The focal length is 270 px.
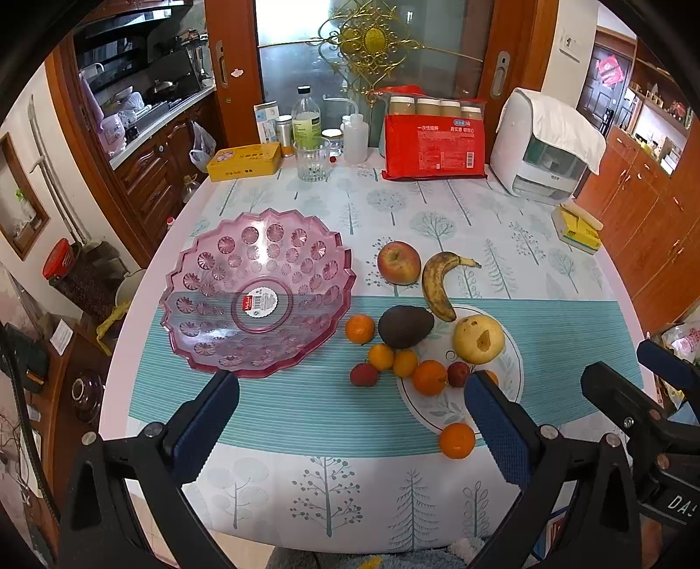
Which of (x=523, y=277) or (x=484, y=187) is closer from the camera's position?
(x=523, y=277)

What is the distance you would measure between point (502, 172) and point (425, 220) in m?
0.331

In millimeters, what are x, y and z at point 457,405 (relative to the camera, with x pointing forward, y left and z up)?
(314, -144, -144)

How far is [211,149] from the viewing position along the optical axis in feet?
5.169

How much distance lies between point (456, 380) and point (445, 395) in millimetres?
27

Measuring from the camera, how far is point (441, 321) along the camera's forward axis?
1.261ft

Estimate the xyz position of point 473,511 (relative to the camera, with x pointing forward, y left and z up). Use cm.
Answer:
(23.1, -15.7, -27.0)

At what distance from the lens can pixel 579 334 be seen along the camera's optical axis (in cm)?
36.8

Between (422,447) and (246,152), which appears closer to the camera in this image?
(422,447)

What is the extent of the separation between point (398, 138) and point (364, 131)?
0.107m

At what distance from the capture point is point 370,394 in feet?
1.067

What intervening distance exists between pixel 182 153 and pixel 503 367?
76.04 inches

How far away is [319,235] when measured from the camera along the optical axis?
395mm

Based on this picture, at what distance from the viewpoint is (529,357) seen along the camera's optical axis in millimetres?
349

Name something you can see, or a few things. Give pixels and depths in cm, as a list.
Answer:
- pink bowl (193, 263): 37.1 cm

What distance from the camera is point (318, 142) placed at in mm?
601

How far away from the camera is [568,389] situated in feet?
1.029

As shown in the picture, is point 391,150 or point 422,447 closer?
point 422,447
